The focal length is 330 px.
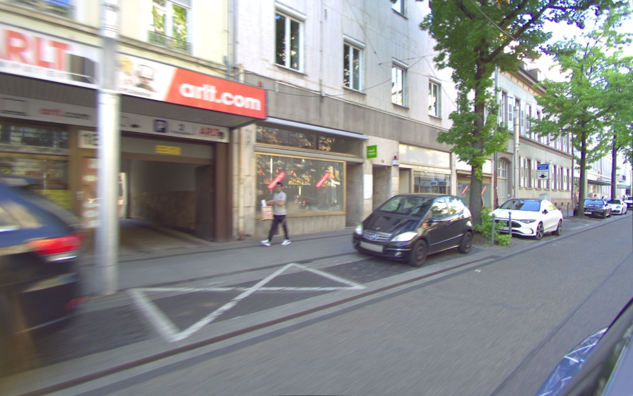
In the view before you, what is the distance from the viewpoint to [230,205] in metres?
9.54

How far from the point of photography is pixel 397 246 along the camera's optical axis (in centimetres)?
725

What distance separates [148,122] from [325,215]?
6.63m

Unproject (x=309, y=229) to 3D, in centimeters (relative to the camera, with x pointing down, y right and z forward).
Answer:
(120, -11, 1175)

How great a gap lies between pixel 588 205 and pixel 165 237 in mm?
28554

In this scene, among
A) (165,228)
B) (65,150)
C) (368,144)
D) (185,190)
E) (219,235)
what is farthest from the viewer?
(368,144)

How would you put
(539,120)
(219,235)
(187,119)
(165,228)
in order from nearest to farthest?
(187,119) → (219,235) → (165,228) → (539,120)

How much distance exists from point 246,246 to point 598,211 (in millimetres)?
27081

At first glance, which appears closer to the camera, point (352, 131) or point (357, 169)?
point (352, 131)

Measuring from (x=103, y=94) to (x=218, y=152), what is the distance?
460cm

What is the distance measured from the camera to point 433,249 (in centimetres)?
795

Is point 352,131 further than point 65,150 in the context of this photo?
Yes

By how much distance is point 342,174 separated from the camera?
42.4 feet

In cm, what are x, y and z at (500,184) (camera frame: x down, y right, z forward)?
(-69, 1410, 2447)

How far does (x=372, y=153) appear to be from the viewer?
13660 millimetres

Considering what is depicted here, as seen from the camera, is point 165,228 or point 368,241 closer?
point 368,241

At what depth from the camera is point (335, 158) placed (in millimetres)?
12565

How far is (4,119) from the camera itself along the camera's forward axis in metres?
6.57

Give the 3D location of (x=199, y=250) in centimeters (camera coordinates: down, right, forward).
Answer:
(134, -277, 805)

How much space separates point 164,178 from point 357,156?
316 inches

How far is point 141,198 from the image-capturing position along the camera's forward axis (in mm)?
16290

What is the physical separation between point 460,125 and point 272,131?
290 inches

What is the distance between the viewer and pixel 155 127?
822cm
